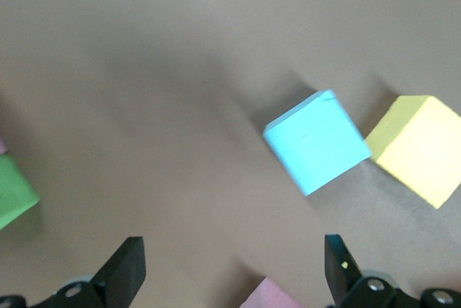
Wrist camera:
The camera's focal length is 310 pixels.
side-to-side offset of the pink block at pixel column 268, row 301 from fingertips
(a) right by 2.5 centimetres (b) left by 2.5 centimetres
(a) right by 2.5 centimetres
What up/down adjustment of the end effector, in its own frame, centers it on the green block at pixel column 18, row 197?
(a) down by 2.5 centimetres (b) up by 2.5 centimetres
(a) down by 2.5 centimetres
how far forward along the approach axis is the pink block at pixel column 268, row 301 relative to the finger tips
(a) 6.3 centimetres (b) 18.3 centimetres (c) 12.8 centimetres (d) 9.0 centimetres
(c) 12.8 centimetres
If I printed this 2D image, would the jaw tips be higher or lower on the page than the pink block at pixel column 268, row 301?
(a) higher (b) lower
(a) higher
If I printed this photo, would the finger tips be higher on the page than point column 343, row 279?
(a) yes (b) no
(a) yes
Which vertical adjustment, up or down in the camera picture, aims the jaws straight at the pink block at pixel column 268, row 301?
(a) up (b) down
(b) down
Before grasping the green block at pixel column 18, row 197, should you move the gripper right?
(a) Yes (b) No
(b) No
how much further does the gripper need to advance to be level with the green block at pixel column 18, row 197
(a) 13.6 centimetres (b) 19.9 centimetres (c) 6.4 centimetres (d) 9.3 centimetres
(a) 13.6 centimetres
